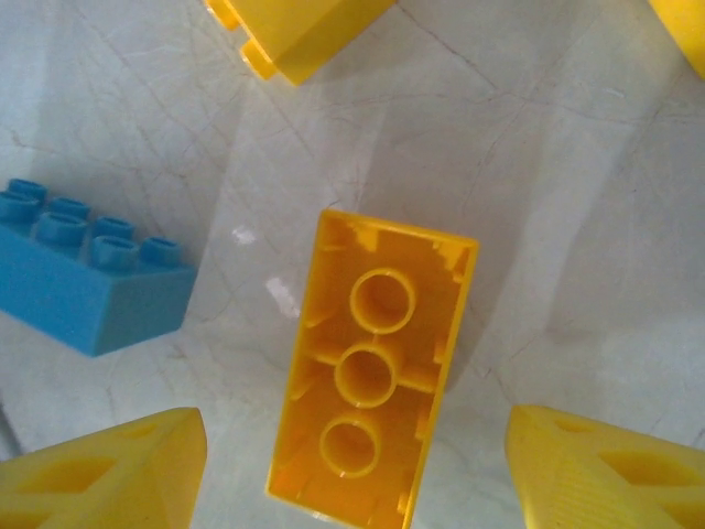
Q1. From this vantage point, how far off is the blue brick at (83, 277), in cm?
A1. 9.3cm

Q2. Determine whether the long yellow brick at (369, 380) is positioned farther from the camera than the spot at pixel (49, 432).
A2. no

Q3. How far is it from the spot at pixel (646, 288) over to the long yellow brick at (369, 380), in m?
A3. 0.064m

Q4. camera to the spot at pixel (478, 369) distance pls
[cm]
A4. 10.4cm

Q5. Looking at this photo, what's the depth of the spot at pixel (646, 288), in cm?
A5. 9.4cm

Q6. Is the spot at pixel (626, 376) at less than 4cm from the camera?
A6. no

